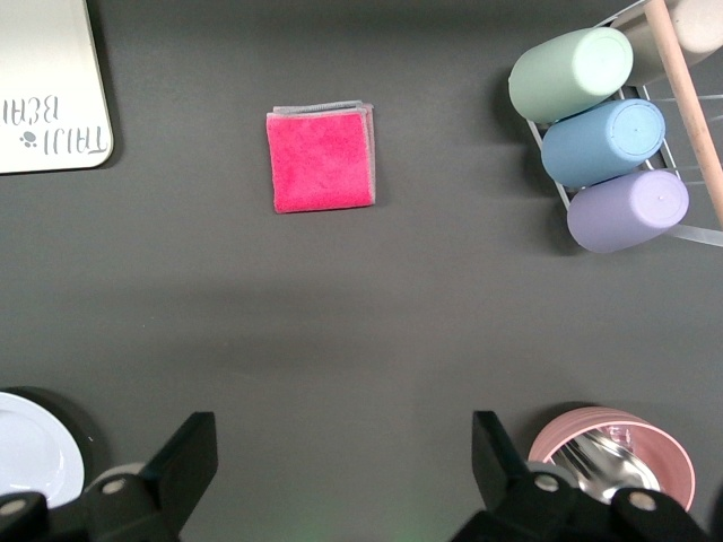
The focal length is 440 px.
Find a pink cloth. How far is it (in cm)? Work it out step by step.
Pixel: (322, 143)
Edge pixels: (318, 105), (326, 209)
Size in the image = sqrt((326 - 318)^2 + (209 - 105)^2) = 104 px
Actual size ≈ 12.0 cm
Depth = focal length * actual size / size in the image = 440 * 12.0 / 104 = 50.8 cm
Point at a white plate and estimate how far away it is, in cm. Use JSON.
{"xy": [41, 460], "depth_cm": 61.7}
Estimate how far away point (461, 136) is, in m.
0.519
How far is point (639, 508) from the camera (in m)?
0.092
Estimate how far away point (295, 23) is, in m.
0.494
